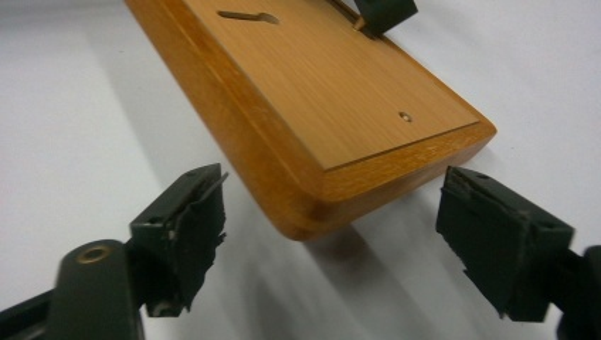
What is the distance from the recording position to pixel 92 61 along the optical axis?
0.18 metres

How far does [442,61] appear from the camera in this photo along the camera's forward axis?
0.20 metres

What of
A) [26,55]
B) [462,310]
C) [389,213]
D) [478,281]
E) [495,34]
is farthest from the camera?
[495,34]

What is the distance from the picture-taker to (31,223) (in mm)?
123

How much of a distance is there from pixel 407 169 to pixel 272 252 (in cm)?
6.2

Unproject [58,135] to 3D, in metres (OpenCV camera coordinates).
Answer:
(-0.116, -0.017, 0.147)

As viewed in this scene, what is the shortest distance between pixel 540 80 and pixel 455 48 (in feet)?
0.18

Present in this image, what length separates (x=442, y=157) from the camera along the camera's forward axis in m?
0.10

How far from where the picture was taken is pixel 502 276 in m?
0.07

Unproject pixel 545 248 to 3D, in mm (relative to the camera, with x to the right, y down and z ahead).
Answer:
(51, 16, 63)

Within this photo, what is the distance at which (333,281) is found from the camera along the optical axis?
11.9 cm

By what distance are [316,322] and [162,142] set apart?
0.351ft

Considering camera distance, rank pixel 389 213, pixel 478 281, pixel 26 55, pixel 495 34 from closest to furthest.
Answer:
pixel 478 281 → pixel 389 213 → pixel 26 55 → pixel 495 34

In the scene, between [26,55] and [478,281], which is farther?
[26,55]

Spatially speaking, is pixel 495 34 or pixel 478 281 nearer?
pixel 478 281

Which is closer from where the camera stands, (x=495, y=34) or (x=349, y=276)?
(x=349, y=276)

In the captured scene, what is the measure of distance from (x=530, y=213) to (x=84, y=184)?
0.524 ft

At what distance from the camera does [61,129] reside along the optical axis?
0.488 ft

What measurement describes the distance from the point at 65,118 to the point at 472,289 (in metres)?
0.20

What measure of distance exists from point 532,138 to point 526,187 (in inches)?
1.39

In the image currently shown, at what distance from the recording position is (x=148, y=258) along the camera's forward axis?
6.3cm

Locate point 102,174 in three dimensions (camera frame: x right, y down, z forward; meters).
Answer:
(-0.088, 0.002, 0.137)

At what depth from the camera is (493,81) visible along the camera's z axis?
0.19 meters
